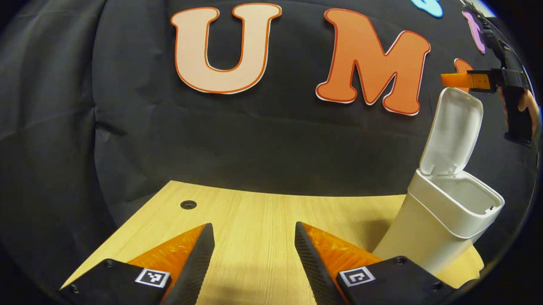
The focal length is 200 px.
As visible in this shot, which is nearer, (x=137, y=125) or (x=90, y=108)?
(x=90, y=108)

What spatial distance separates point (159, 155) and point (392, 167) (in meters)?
0.79

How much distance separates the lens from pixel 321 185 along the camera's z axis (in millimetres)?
606

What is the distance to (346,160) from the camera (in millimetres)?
560

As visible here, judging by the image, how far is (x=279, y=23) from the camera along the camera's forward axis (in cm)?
37.4

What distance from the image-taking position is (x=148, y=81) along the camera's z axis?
0.45 meters

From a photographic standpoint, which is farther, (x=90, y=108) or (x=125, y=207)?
(x=125, y=207)

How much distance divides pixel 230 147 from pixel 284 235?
12.54 inches

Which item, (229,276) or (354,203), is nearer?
(229,276)

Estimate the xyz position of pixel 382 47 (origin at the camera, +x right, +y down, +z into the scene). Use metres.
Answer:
(0.308, -0.309, 0.380)

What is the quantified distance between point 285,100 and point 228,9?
0.32m

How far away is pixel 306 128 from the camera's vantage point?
1.685ft

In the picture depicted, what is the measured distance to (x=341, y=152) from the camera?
547 mm

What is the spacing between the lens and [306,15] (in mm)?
360

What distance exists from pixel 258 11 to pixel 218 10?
0.355 ft

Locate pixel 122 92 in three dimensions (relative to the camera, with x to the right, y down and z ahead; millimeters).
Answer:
(-420, -190, 401)

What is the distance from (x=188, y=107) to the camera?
0.49 m
